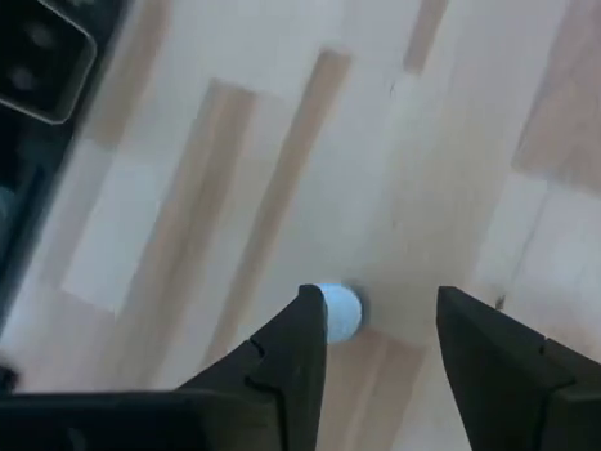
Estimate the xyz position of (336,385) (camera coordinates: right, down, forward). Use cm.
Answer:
(1.4, 6.1, 15.6)

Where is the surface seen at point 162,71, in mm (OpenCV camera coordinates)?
(-62, -70, 197)

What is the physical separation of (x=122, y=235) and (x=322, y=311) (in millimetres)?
130

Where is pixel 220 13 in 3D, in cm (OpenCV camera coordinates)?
(-3.5, -9.6, 19.3)

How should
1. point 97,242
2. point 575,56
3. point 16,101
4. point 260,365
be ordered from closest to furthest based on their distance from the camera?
1. point 260,365
2. point 575,56
3. point 16,101
4. point 97,242

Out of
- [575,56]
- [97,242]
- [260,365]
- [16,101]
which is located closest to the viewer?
[260,365]

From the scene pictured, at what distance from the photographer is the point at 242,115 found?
0.182 metres

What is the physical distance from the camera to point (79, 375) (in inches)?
7.40

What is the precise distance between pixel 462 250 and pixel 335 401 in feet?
0.243

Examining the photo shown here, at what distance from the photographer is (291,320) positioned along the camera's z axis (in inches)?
3.29

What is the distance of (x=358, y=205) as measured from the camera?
0.535 feet

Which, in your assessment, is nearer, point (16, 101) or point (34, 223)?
point (16, 101)

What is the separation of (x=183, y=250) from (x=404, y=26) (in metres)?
0.131

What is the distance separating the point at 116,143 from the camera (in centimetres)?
19.8

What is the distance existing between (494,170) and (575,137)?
31 millimetres

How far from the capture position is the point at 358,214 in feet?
0.533

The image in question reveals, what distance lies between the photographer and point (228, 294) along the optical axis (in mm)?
173

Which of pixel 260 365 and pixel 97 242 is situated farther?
pixel 97 242

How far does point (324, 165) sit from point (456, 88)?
0.060 metres

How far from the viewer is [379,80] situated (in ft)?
0.549

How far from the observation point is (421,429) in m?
0.146

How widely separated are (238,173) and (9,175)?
0.115m

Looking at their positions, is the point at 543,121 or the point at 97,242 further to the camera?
the point at 97,242
